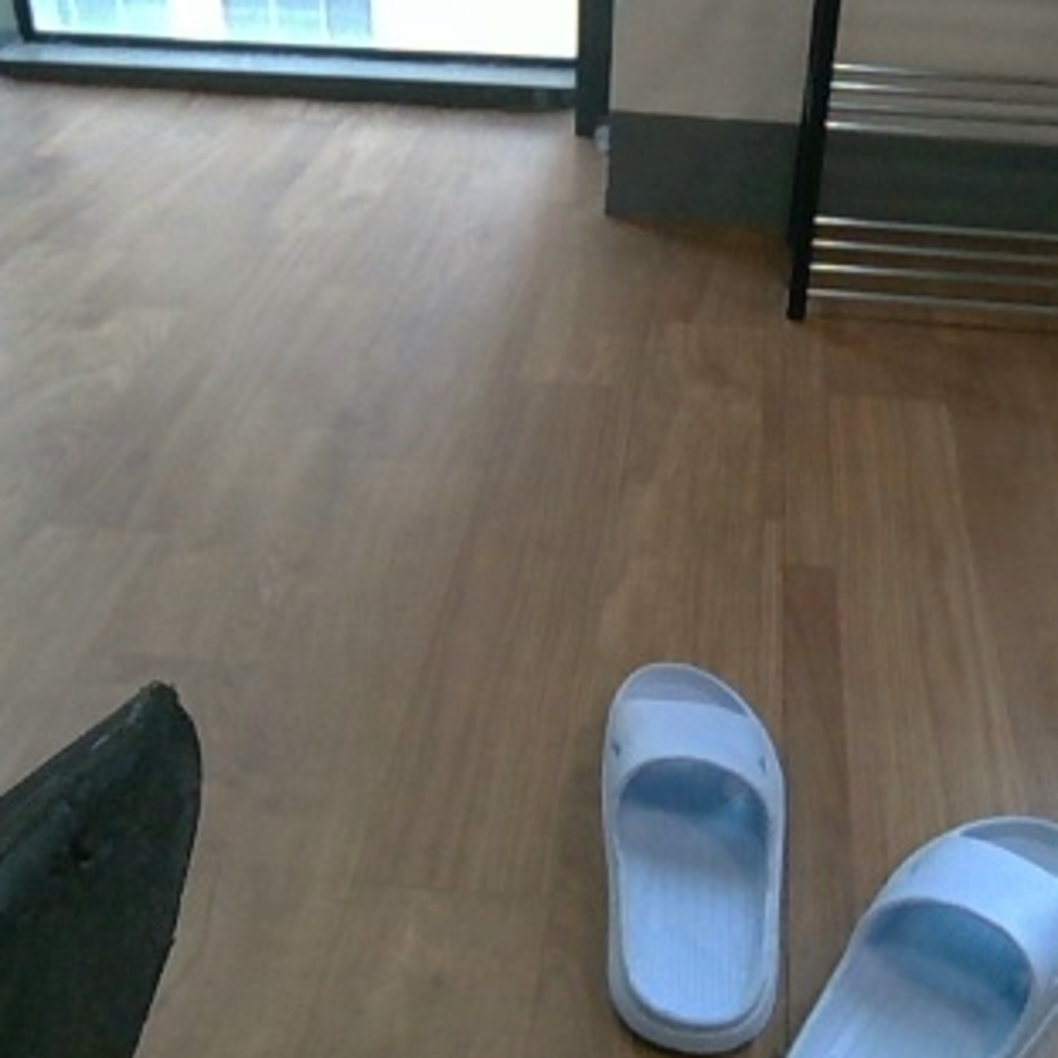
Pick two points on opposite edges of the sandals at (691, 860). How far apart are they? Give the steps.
True span ~ 8.8 cm
Opposite edges: (607, 860), (784, 860)
Span in the image = 784 - 607 = 177 px
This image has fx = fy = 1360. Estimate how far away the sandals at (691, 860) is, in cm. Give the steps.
Depth = focal length * true span / span in the image = 1360 * 8.8 / 177 = 67.6 cm
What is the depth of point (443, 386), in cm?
113.2
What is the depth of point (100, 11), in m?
1.981
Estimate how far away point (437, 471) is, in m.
1.021
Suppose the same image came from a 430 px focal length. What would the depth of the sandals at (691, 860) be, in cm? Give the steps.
Depth = focal length * true span / span in the image = 430 * 8.8 / 177 = 21.4 cm
